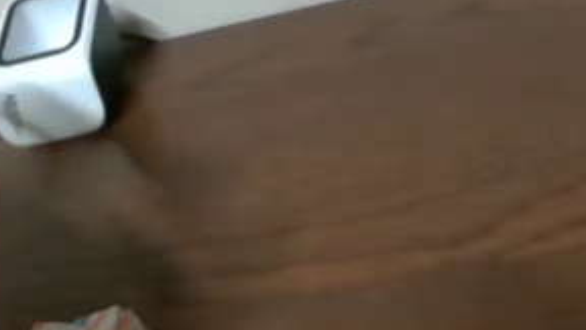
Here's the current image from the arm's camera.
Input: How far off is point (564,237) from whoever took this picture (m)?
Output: Estimated at 0.312 m.
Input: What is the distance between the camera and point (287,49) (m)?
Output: Somewhere near 0.539 m.
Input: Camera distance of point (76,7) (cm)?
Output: Somewhere near 52.3 cm.
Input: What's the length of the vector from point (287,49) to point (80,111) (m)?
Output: 0.169 m
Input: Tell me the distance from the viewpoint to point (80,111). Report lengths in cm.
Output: Depth: 49.9 cm.
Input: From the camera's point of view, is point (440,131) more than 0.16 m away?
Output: Yes.
